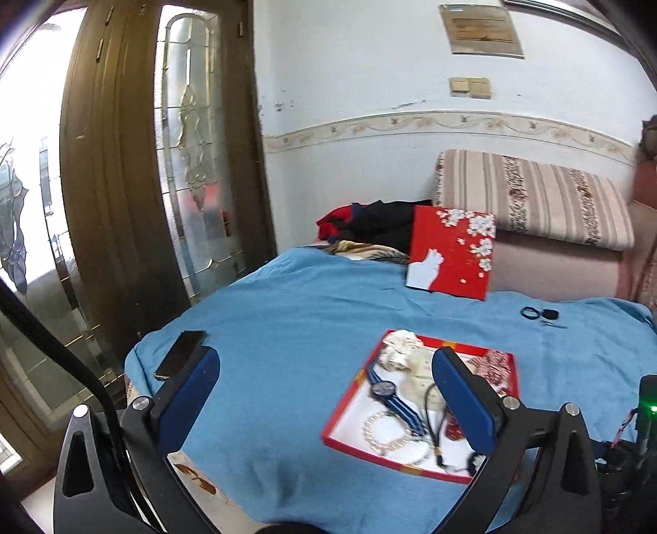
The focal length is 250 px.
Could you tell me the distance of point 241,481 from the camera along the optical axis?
23.0cm

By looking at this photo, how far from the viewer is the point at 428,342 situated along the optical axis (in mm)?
432

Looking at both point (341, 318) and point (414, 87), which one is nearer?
point (341, 318)

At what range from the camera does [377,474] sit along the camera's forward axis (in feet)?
0.76

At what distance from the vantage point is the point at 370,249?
2.752 feet

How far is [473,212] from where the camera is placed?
0.58m

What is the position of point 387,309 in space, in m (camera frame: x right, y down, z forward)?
(0.141, 0.080, 0.575)

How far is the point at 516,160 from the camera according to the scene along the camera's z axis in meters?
0.60

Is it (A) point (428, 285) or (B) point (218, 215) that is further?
(B) point (218, 215)

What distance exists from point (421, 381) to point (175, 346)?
0.50m

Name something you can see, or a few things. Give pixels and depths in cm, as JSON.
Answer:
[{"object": "dark phone", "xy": [180, 353], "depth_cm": 45.3}, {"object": "tray", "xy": [349, 396], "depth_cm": 34.7}]

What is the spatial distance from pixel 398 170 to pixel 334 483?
1.03 m

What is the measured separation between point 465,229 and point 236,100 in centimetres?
111.9

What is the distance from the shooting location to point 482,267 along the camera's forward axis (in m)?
0.57

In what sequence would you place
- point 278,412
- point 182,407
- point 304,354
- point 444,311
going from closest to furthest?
point 182,407
point 278,412
point 304,354
point 444,311

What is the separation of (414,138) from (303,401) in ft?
3.22

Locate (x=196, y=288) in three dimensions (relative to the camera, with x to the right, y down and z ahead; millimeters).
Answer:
(-552, 60, 966)

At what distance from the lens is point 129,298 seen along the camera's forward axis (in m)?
0.69
